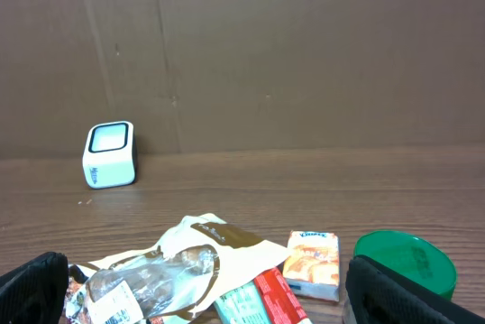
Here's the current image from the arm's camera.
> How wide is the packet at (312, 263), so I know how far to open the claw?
Around 53 mm, I'd say.
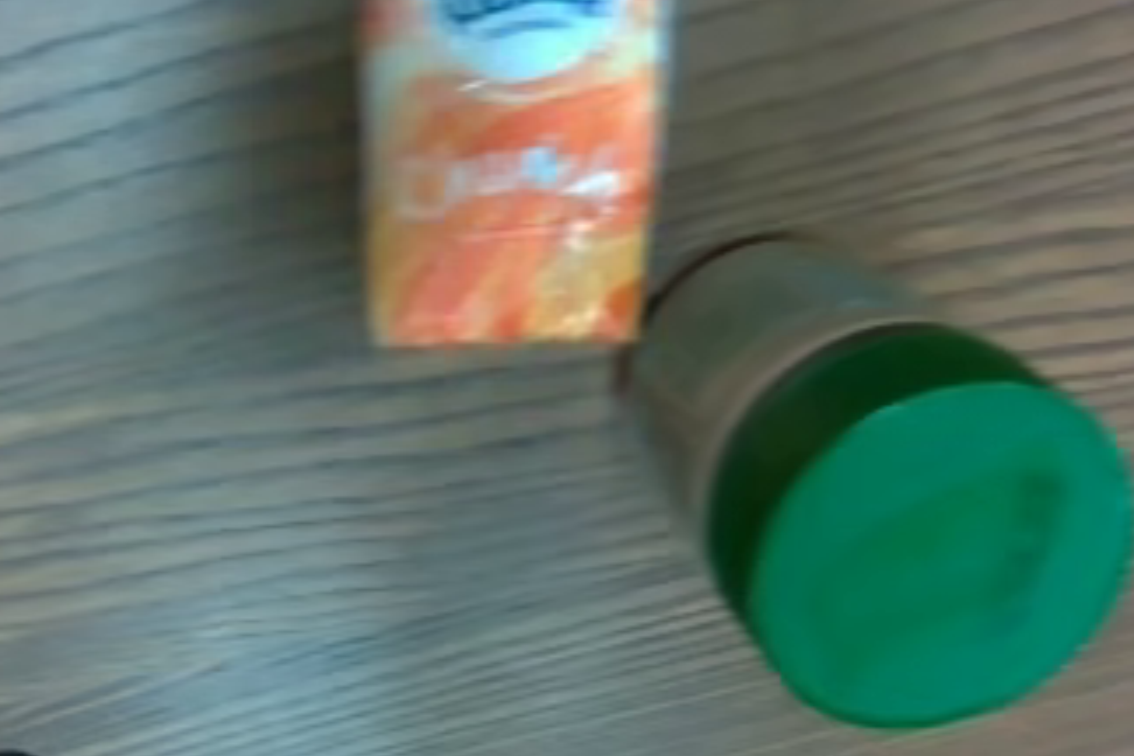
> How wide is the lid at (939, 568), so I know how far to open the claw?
Around 63 mm, I'd say.
